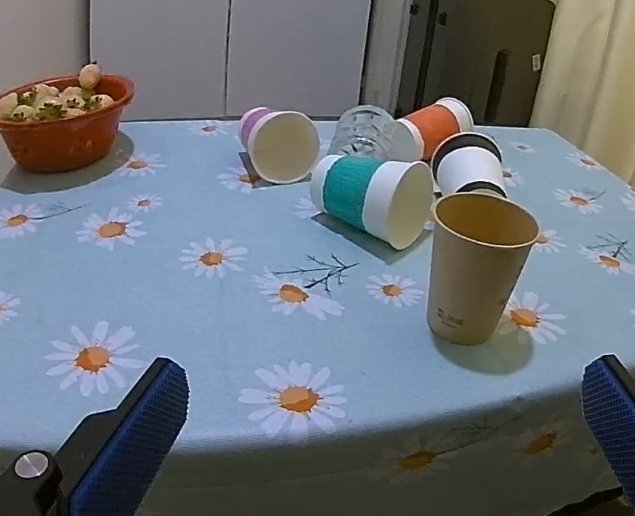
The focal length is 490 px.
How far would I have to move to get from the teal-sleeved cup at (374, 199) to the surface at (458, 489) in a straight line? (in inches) Around 9.3in.
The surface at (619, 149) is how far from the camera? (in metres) It's roughly 1.120m from the lens.
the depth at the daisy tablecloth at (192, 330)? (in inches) About 12.6in.
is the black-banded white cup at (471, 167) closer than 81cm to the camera Yes
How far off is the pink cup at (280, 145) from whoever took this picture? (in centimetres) 48.8cm, roughly.
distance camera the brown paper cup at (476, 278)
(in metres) Approximately 0.288m.
